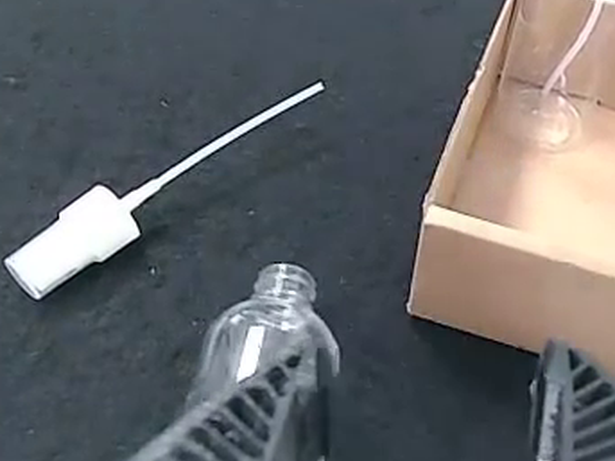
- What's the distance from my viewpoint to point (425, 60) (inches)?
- 14.1 in or so.
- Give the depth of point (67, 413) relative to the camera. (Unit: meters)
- Approximately 0.251 m.
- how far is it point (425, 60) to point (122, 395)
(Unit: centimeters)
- Roughly 19.4 cm.
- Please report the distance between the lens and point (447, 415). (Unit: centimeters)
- Somewhere near 25.6 cm.
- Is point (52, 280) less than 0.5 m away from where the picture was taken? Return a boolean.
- True
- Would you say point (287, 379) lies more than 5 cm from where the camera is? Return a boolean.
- True
